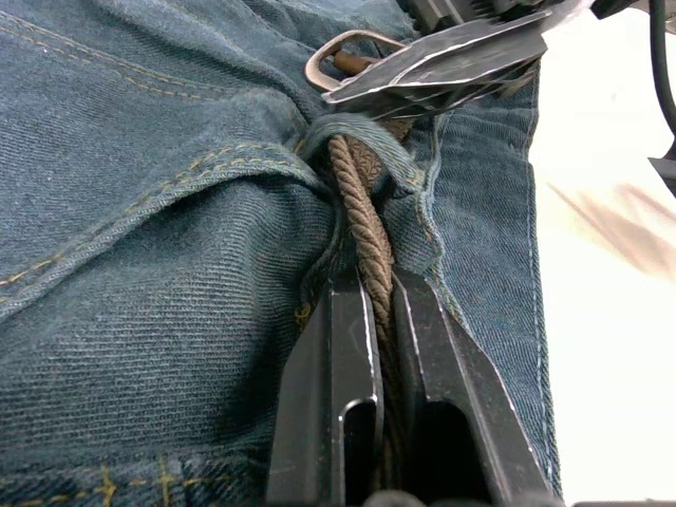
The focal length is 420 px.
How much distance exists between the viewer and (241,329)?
0.270 ft

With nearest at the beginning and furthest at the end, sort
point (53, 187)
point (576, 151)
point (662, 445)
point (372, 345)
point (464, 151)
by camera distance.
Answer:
point (372, 345), point (53, 187), point (662, 445), point (464, 151), point (576, 151)

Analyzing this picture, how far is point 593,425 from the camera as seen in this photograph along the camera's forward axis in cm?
12.0

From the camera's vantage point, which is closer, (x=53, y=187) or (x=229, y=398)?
(x=229, y=398)

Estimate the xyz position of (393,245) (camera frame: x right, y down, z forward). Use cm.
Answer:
(1.5, -0.2, 10.5)

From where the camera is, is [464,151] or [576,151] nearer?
[464,151]

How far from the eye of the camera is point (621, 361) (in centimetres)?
14.4

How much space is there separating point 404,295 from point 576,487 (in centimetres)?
7.9

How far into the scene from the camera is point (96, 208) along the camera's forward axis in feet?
0.319

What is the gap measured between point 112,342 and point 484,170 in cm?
15.2

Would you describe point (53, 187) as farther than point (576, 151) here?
No

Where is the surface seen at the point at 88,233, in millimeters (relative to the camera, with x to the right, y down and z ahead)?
(-54, -4, 90)

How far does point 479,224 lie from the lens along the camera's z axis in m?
0.150

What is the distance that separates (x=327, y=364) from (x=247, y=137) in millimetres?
77

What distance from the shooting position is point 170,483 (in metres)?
0.062

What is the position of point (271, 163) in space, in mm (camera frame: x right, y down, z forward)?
(-16, -23, 105)

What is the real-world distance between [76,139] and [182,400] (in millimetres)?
81

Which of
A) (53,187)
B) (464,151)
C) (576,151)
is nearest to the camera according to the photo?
(53,187)

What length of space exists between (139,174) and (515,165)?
0.153 metres

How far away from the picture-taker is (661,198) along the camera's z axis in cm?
25.6

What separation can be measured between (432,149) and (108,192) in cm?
12.1

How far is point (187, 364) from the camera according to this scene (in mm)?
74

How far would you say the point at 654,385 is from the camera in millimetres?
142
